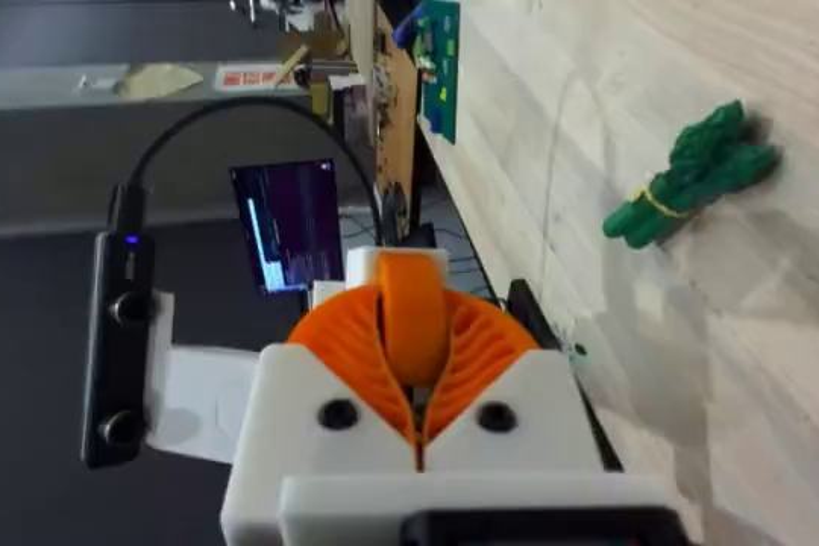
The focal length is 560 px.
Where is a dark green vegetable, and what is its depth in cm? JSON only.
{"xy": [693, 172], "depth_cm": 23.6}
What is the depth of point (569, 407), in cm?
13.6
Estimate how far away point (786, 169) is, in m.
0.22
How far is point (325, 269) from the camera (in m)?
2.38
